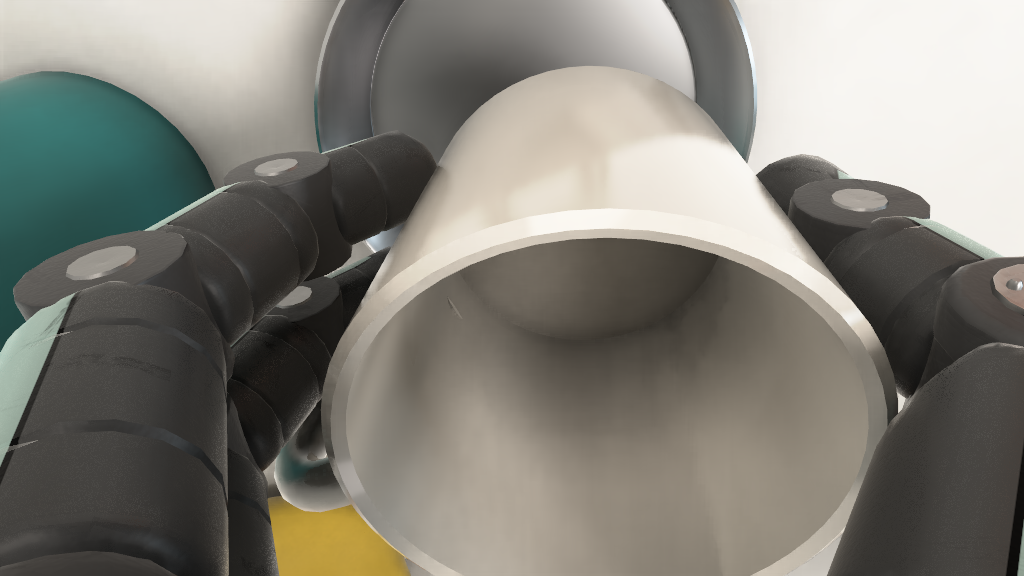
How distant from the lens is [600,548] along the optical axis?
13.1 centimetres

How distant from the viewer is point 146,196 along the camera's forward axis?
0.693ft

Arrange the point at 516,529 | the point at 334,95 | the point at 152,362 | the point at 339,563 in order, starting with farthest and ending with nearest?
1. the point at 339,563
2. the point at 334,95
3. the point at 516,529
4. the point at 152,362

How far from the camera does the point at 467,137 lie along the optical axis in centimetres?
13.1

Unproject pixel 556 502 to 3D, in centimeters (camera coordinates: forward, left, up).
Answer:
(14.1, -1.0, -4.9)

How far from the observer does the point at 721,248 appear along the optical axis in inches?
2.98

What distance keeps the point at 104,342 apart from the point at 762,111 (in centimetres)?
22.9

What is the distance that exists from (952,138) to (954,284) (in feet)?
0.634

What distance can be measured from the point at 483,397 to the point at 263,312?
0.065 meters

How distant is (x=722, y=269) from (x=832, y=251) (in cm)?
5.4

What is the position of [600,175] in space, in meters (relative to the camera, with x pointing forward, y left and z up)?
(0.085, -0.012, 0.016)

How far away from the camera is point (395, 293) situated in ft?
0.272

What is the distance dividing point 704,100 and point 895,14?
0.234ft

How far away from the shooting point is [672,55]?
0.718 ft

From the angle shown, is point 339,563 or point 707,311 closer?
point 707,311

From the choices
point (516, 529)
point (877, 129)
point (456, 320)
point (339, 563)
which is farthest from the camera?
point (339, 563)

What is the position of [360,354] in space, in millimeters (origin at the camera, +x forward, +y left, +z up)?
(90, 22, -10)

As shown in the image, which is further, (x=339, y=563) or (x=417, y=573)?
(x=417, y=573)

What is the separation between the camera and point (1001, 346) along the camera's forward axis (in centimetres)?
7.7

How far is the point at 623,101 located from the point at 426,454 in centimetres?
8.3

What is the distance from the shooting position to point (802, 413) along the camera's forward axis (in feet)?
0.380

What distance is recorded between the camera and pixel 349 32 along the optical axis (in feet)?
0.652

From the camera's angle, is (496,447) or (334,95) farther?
(334,95)
